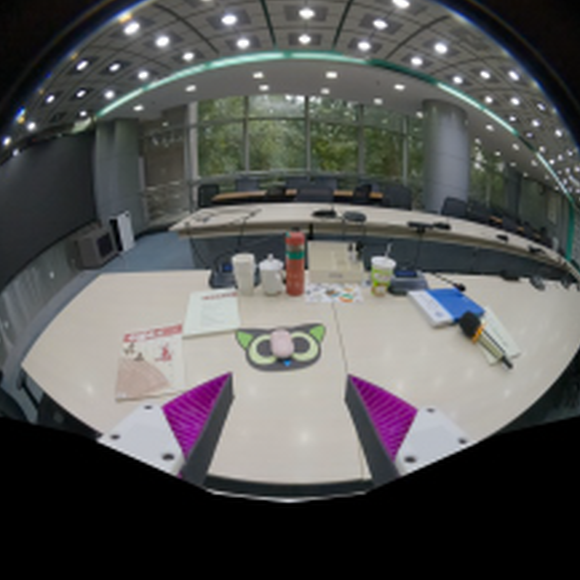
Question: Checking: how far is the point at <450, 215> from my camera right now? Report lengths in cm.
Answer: 302.0 centimeters

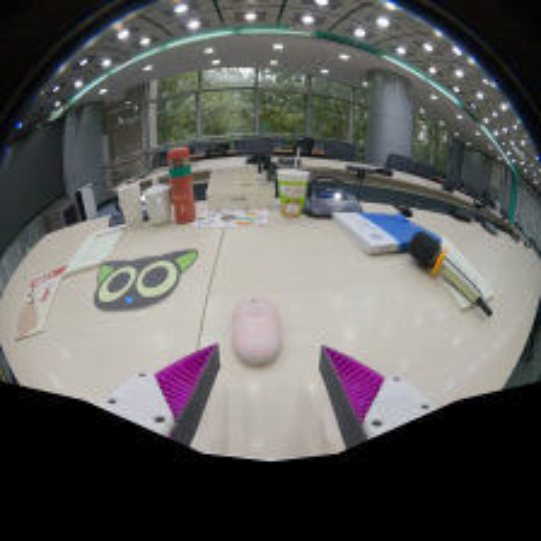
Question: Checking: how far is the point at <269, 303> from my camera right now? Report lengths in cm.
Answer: 28.4 centimeters

